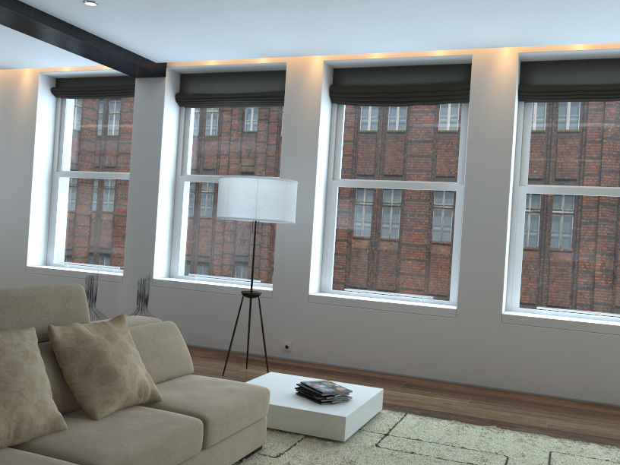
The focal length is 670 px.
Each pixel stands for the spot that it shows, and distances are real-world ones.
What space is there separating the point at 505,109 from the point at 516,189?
767 mm

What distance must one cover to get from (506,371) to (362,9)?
333cm

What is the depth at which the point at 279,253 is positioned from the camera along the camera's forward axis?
268 inches

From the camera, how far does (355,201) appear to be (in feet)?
22.6

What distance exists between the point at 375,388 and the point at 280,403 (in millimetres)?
897

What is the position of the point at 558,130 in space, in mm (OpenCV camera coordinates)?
(2281, -940, 6262)

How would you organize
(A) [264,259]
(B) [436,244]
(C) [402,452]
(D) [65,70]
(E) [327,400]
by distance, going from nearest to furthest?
(C) [402,452]
(E) [327,400]
(B) [436,244]
(A) [264,259]
(D) [65,70]

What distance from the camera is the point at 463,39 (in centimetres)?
571

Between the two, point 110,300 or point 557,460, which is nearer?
point 557,460

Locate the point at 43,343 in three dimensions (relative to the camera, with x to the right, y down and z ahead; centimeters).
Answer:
(-124, 52, 312)

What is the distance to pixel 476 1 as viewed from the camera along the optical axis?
189 inches

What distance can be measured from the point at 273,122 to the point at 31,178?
10.1 feet

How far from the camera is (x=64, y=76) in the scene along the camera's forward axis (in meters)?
8.10

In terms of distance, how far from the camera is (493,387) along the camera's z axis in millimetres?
6066

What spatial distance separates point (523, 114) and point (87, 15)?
3.99 meters

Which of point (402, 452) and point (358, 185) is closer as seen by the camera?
point (402, 452)

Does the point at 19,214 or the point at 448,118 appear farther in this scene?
the point at 19,214

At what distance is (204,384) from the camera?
150 inches

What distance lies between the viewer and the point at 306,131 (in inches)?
265

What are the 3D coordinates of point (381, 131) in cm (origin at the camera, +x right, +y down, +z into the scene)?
(72, -102, 686)

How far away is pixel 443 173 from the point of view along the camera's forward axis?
6.62 meters

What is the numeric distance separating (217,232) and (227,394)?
396cm

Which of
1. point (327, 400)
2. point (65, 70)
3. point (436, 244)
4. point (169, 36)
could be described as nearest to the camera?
point (327, 400)
